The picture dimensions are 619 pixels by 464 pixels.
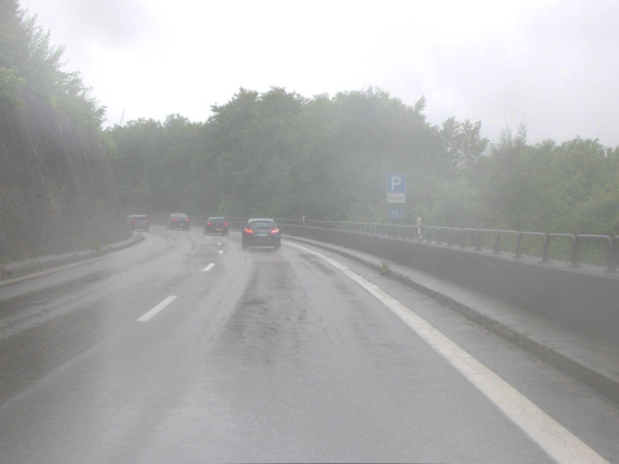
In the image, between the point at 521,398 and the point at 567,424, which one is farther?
the point at 521,398

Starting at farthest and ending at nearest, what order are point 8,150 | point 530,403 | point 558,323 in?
point 8,150
point 558,323
point 530,403

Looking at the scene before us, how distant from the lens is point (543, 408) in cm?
1059

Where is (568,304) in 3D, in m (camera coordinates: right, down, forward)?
(3.25, 0.91, 16.64)

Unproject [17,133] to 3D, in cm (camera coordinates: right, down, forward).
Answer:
(-921, -307, 4191)

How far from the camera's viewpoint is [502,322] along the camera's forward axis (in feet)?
56.9

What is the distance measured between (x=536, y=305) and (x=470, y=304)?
1984mm

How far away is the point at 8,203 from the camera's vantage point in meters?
37.6

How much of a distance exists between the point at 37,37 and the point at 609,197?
3586 cm

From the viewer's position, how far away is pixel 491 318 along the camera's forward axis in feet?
60.2

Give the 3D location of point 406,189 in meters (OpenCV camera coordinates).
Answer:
(3.14, -1.35, 42.61)

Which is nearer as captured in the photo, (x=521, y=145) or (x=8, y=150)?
(x=8, y=150)

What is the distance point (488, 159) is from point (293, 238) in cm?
2038

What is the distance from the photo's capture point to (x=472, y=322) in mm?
19102

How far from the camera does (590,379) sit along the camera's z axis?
469 inches

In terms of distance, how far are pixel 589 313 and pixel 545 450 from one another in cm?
702

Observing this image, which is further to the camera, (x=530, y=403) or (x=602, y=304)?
(x=602, y=304)

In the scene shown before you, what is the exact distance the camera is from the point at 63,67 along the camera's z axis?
183 ft

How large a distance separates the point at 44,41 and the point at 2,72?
1260 centimetres

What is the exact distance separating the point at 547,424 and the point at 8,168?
31.4m

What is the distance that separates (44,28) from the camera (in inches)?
2153

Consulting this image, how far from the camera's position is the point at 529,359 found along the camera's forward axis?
13971mm

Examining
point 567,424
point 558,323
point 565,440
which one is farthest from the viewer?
point 558,323
